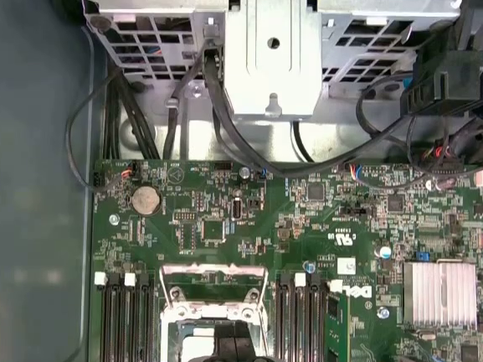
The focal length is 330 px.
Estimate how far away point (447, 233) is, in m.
0.238
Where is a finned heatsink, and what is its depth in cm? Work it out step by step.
Location: (441, 291)
Endpoints: (439, 262), (440, 325)
Apparent span = sqrt((440 - 439)^2 + (325 - 262)^2) = 63 px
Physical span: about 4.3 cm
Distance from the camera = focal length * physical span / apparent span = 330 * 4.3 / 63 = 22.5 cm
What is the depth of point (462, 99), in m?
0.167
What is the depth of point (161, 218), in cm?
24.2
